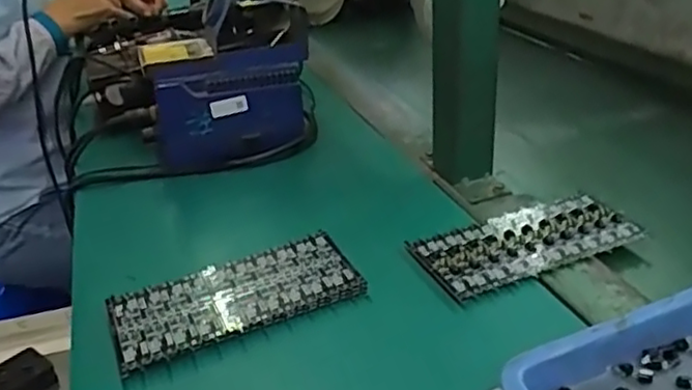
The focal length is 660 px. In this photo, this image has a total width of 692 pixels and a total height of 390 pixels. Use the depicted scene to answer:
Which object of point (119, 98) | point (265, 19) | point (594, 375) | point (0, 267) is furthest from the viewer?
point (0, 267)

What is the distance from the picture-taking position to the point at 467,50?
20.35 inches

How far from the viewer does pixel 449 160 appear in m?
0.58

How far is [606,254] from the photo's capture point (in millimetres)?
472

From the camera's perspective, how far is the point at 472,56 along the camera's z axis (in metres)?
0.52

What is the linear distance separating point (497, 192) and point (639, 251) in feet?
0.39

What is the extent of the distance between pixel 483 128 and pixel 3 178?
76.0 cm

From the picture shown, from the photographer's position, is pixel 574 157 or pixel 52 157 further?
pixel 52 157

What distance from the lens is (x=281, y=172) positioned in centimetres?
63.6

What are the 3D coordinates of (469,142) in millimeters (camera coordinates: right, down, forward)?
(106, -45, 563)

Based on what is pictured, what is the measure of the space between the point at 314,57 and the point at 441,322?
577 mm

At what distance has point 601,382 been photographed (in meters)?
0.36

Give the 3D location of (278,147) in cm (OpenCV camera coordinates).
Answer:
(-6.8, -4.7, 65.6)

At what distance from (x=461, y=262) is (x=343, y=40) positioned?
0.64m

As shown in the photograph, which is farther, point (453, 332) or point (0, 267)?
point (0, 267)

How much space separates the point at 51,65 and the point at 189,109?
0.41 metres

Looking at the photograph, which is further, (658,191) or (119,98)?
(119,98)

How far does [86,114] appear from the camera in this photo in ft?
2.58

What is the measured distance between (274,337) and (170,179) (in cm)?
27.7

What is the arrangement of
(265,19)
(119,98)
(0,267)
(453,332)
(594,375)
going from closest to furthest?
(594,375) → (453,332) → (119,98) → (265,19) → (0,267)

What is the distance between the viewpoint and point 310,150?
0.68 meters

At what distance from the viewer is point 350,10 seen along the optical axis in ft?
4.01

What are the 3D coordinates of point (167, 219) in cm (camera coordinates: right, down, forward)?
(-16.0, 2.2, 59.0)
